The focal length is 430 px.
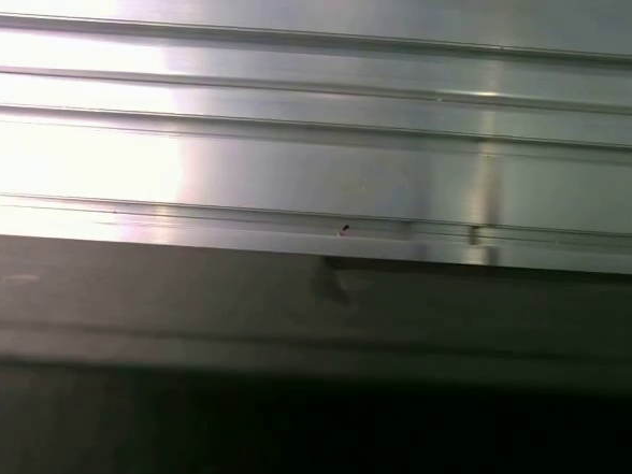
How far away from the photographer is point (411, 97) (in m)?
0.191

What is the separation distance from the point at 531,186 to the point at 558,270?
4.7 centimetres

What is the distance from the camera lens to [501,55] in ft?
0.612

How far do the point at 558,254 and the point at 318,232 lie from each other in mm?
121

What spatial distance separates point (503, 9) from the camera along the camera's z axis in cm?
18.4

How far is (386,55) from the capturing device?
186mm

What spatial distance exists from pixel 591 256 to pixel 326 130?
0.482 ft

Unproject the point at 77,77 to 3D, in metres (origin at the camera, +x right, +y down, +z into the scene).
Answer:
(-0.105, -0.070, 0.189)

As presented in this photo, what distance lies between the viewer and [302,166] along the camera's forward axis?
203 mm

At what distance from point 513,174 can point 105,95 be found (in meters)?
0.191

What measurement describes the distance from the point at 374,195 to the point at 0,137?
0.174 m

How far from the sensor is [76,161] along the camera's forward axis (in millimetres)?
201

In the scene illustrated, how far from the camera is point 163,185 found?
204 mm

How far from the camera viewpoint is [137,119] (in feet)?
0.636

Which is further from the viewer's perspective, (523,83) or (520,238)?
(520,238)

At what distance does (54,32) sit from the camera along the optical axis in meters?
0.186

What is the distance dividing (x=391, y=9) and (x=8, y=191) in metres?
0.197

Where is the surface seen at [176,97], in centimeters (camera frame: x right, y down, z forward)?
(-6.2, -6.2, 19.1)

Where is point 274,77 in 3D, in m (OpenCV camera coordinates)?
(-0.018, -0.070, 0.188)
